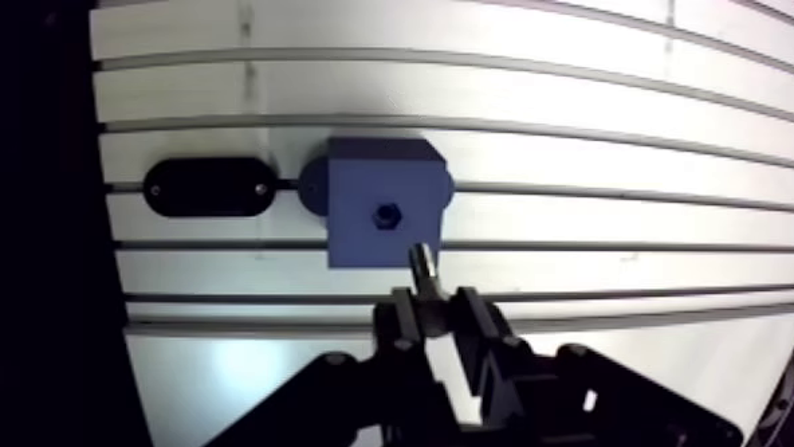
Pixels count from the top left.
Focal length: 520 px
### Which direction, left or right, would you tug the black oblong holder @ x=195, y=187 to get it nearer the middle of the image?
right

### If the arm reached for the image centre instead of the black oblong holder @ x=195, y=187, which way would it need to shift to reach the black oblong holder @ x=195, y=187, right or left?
left

